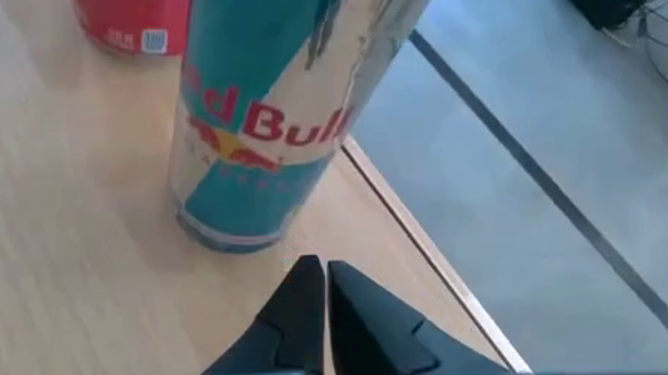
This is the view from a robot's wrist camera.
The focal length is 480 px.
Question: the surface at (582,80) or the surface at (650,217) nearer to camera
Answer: The surface at (650,217).

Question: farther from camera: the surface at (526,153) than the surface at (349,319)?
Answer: yes

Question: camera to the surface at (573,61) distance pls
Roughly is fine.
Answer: About 2.1m.

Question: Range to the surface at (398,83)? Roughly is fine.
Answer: Maybe 1.7m.

